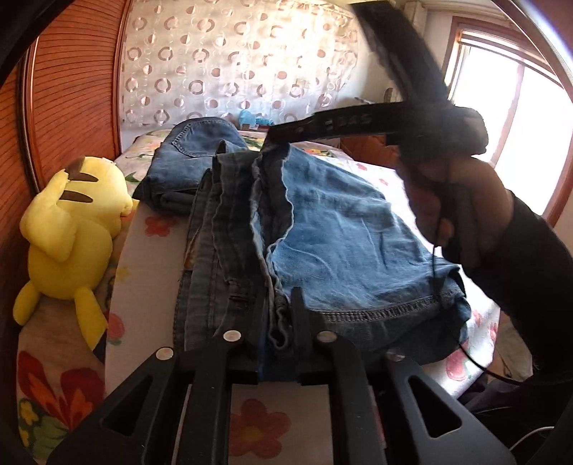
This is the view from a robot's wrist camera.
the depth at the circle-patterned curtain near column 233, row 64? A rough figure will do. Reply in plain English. The camera is separated from the circle-patterned curtain near column 233, row 64 by 1415mm.
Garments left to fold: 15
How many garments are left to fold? There are 15 garments left to fold.
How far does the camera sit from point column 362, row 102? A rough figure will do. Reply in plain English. From the viewpoint of this photo, point column 362, row 102 is 1751mm away.
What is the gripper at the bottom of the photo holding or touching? It is gripping a piece of blue denim clothing.
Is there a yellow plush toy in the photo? Yes, there is a yellow plush toy on the left.
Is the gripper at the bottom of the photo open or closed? It looks closed.
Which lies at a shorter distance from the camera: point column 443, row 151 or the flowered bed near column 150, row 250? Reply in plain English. In the depth comparison of point column 443, row 151 and the flowered bed near column 150, row 250, the closer one is point column 443, row 151.
